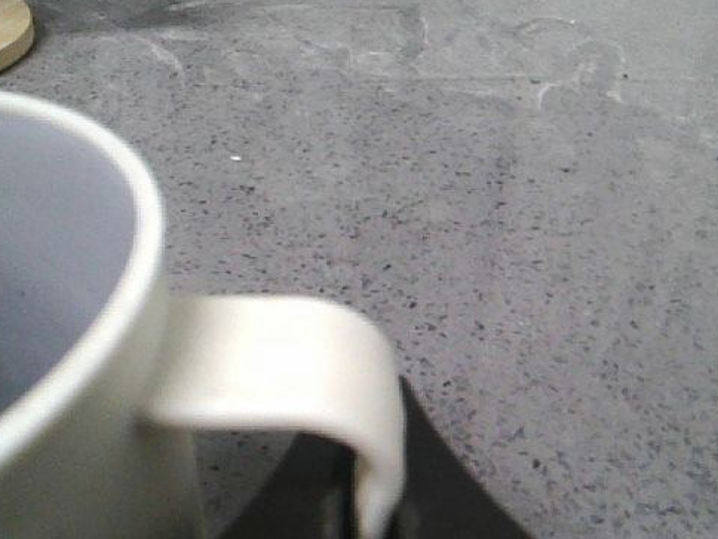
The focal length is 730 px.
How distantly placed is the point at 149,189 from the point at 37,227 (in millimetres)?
31

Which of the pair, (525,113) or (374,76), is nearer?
(525,113)

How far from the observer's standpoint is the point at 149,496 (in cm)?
8.1

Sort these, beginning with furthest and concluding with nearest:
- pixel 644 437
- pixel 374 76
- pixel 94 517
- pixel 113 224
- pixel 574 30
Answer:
pixel 574 30
pixel 374 76
pixel 644 437
pixel 113 224
pixel 94 517

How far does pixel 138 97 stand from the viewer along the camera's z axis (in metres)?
0.311

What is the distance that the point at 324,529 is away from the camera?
7.5 centimetres

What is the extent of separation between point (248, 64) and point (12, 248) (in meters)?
0.254

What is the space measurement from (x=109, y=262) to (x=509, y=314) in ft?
0.453

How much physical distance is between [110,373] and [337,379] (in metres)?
0.024

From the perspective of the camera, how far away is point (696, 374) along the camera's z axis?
0.196 m

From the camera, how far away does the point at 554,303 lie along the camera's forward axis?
0.709ft

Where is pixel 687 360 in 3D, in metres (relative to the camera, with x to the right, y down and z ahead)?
(0.089, 0.024, 0.200)

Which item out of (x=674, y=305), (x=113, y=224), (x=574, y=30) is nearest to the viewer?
(x=113, y=224)

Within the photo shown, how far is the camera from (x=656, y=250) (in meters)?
0.239

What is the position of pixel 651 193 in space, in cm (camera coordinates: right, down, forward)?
(10.6, -2.8, 26.6)

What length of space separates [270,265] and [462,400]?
7.5cm

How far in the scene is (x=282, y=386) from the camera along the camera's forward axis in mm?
76

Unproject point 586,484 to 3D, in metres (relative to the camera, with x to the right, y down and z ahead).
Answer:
(0.051, 0.048, 0.168)

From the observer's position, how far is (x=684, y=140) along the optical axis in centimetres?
29.9

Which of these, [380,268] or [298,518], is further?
[380,268]

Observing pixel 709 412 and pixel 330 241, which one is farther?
pixel 330 241

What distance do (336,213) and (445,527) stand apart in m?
0.180

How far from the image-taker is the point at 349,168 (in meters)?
0.272
